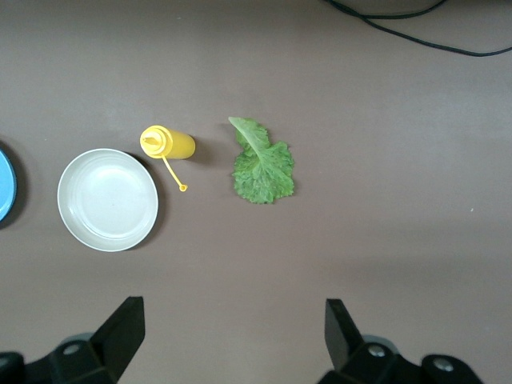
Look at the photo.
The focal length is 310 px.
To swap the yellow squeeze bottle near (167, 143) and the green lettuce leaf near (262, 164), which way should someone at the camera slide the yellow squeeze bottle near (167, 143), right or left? right
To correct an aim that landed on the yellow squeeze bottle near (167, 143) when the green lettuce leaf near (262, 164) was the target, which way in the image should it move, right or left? right
